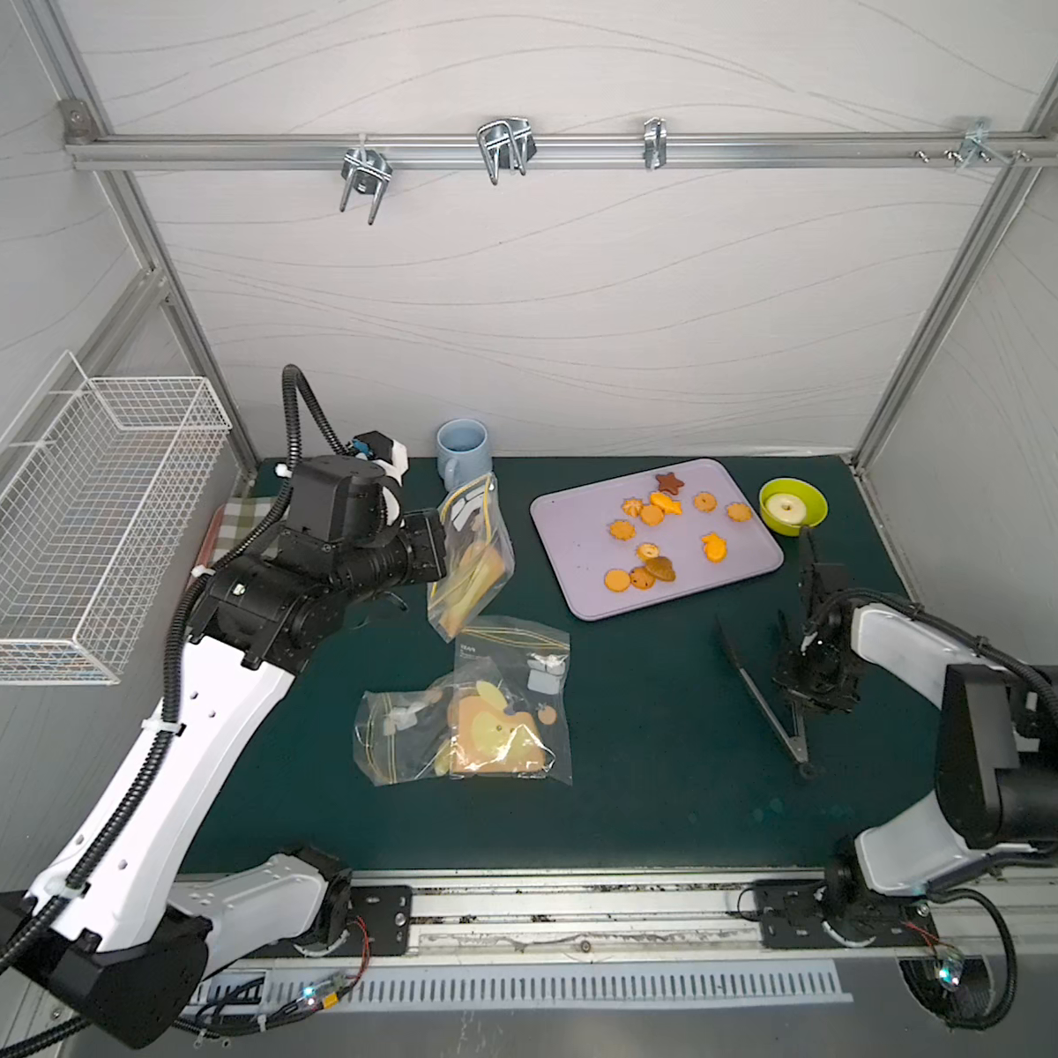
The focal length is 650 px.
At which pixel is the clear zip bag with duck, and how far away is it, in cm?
(471, 723), 86.1 cm
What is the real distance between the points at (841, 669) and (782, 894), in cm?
28.1
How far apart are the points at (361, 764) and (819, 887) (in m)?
0.58
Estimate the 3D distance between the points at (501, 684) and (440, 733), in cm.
10.5
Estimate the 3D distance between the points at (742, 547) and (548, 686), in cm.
42.4
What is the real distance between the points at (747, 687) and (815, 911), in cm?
28.3
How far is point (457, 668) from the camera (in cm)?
89.3
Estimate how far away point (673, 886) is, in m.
0.79
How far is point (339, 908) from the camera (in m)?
0.66
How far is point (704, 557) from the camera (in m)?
1.09
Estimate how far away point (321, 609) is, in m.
0.45
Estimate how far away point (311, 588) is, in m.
0.46
